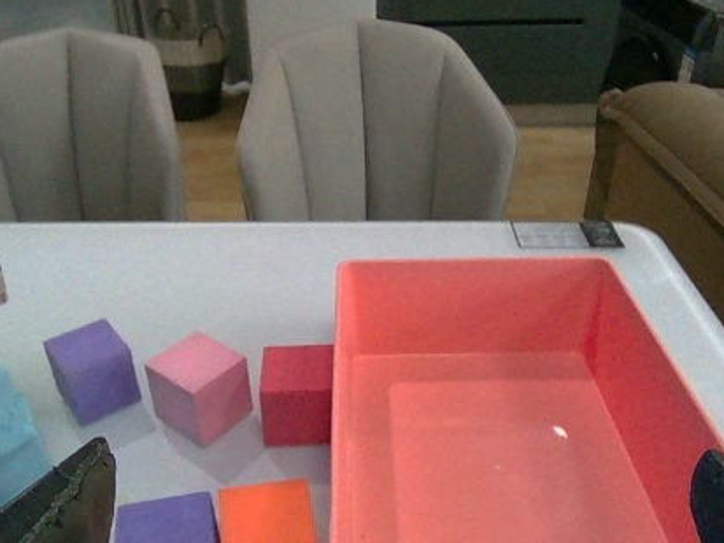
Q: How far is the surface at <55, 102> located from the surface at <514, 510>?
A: They're about 106.4 centimeters apart.
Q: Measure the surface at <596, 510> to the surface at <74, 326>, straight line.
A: Around 53.3 centimeters, point to point.
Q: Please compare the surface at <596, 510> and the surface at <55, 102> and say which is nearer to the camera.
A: The surface at <596, 510> sits closer.
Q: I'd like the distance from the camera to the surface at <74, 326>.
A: Its depth is about 71.9 centimeters.
